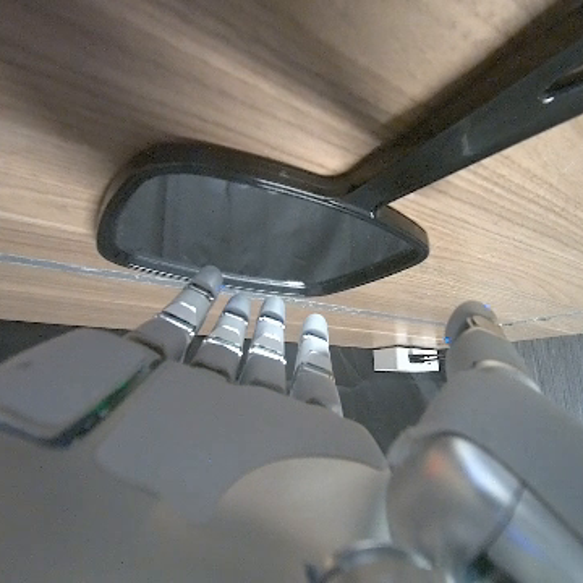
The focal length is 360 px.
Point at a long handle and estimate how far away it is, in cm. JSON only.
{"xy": [578, 59], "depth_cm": 9.4}
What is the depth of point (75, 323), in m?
0.48
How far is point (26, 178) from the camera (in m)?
0.16
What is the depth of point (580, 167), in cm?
15.5
